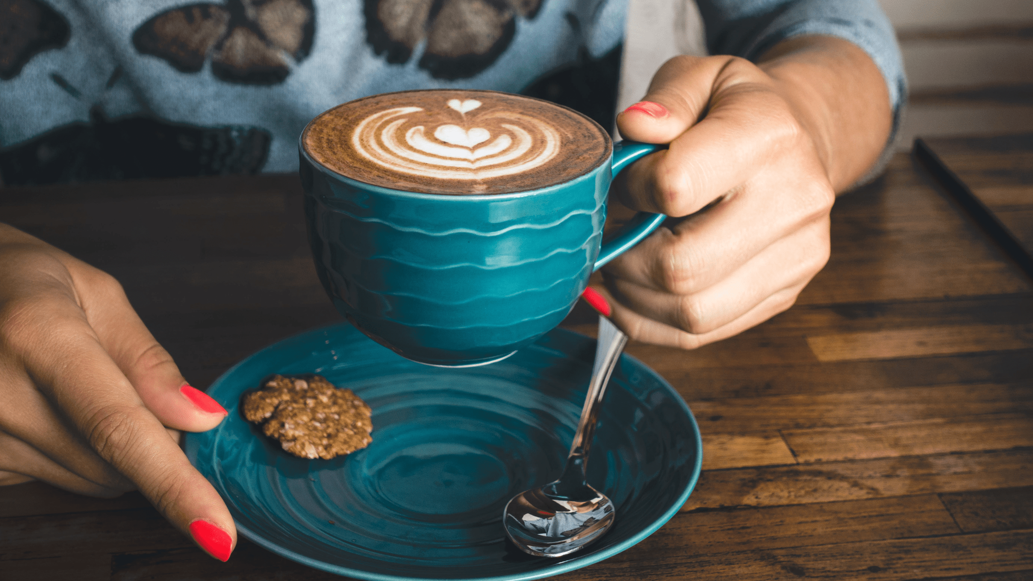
What is the maximum extent of the oat cookie at pixel <310, 416>? Roughly 4.6 centimeters
From where this photo was taken, how far away is the metal spoon at pixel <570, 493>? Roughly 30.1 centimeters
Depth estimate for the oat cookie at pixel <310, 416>, please. Roughly 32.7 centimeters
Let's figure out how wide the metal spoon at pixel <570, 493> is. Roughly 3.2 centimeters
What's the camera's distance to the teal coffee cup at pixel <458, 239>? Roughly 26.2 centimeters
